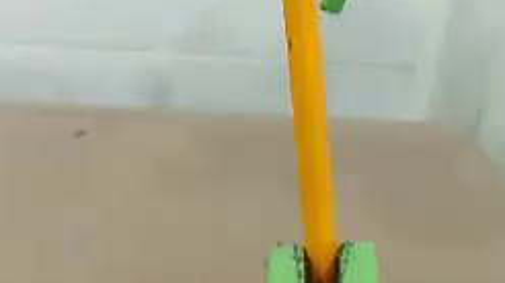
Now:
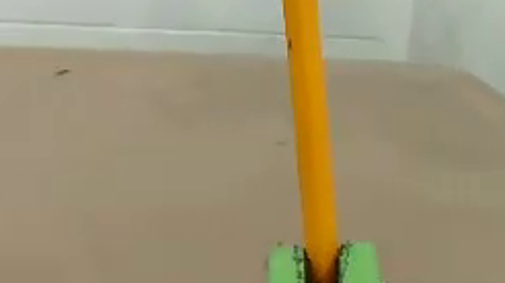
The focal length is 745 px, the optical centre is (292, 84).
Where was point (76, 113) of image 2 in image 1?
[87, 178]
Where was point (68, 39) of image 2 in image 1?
[106, 64]
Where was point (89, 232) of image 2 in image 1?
out of view
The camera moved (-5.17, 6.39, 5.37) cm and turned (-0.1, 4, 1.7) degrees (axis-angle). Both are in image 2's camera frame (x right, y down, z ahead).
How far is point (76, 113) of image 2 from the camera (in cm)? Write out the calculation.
In image 1: (87, 178)
Lens distortion: too large to triangulate
Depth by eye ≈ 56.4 cm
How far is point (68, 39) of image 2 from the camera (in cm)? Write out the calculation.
In image 1: (106, 64)
Lens distortion: too large to triangulate
Depth by eye ≈ 162.3 cm
